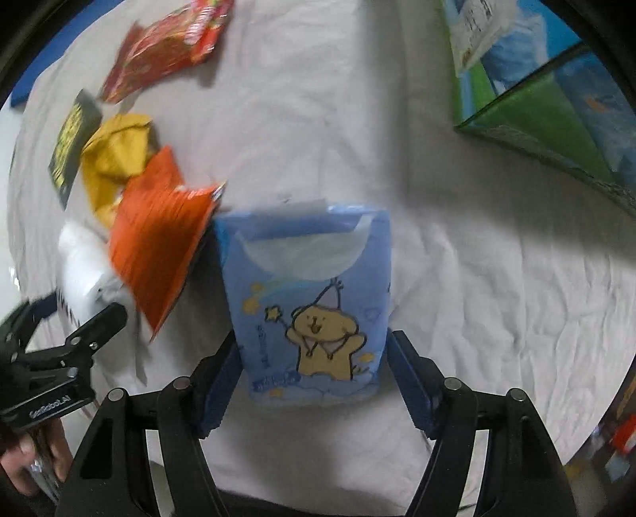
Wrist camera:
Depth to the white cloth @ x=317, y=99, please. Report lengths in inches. 3.8in.
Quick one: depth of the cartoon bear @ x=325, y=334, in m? 0.092m.
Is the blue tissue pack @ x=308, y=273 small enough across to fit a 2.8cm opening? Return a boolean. False
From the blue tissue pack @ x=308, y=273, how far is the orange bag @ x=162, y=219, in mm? 77mm.
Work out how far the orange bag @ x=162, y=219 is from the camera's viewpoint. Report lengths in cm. 9.9cm.
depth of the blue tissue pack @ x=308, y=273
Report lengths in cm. 8.5cm.
